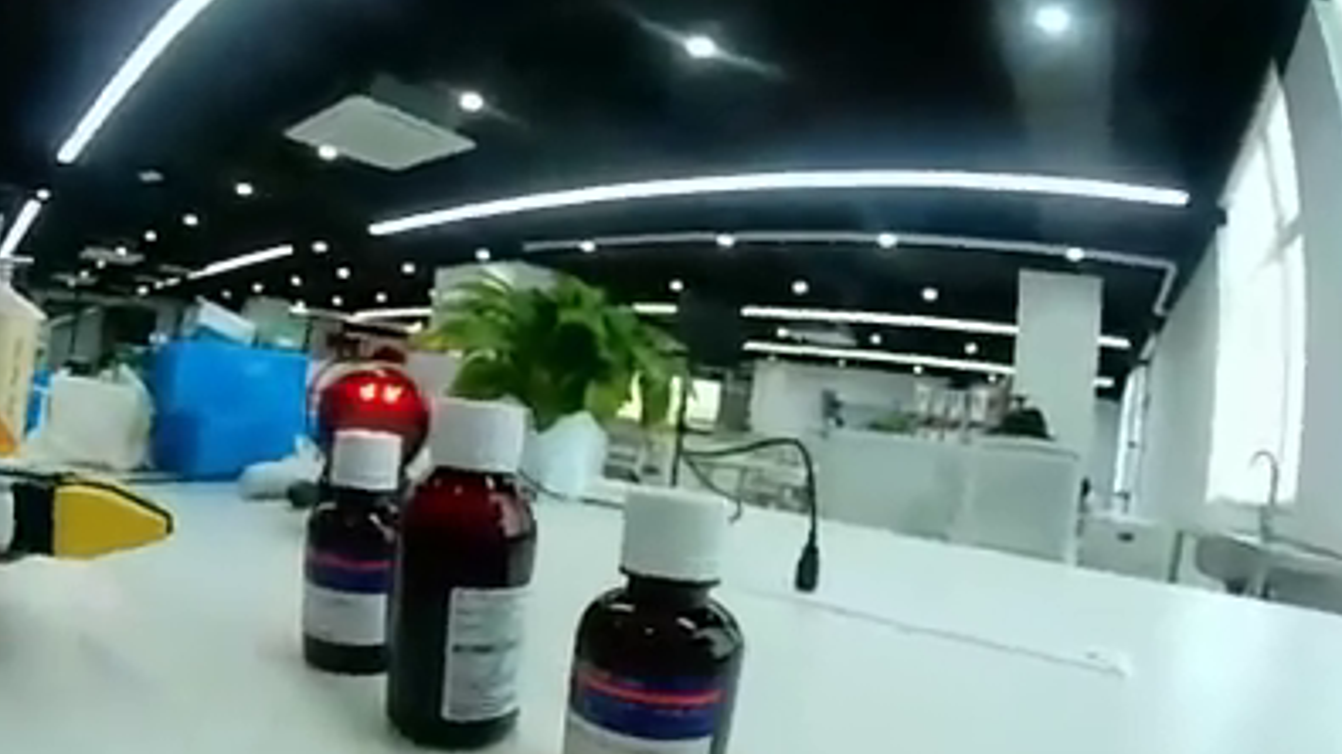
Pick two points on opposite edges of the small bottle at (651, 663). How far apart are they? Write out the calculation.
Actual size ≈ 4.4 cm
Endpoints: (574, 651), (738, 678)
Size in the image = √((738 − 574)² + (678 − 651)²) = 166 px
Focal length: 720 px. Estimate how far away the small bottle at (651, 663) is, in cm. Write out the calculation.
Distance = focal length × actual size ÷ size in the image = 720 × 4.4 ÷ 166 = 19.1 cm
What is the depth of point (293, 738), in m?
0.216
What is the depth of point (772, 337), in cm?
518.1
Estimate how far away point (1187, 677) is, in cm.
36.3
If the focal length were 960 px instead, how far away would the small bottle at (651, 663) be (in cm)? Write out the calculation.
Distance = focal length × actual size ÷ size in the image = 960 × 4.4 ÷ 166 = 25.4 cm
